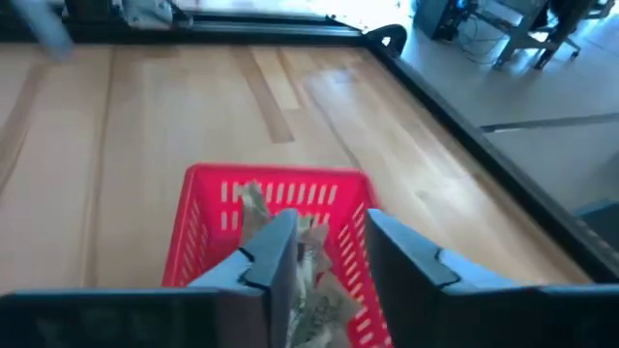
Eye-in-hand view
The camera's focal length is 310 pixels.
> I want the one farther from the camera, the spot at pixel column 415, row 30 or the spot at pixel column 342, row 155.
It would be the spot at pixel column 415, row 30.
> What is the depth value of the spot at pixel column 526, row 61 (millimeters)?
3014 millimeters from the camera.
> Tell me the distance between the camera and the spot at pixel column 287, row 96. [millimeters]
The depth is 360 millimeters.
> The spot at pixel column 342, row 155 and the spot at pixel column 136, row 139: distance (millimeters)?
About 184 millimeters.
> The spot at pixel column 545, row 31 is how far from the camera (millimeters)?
Roughly 2779 millimeters from the viewpoint.
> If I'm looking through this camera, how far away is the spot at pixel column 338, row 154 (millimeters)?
I'd estimate 303 millimeters.
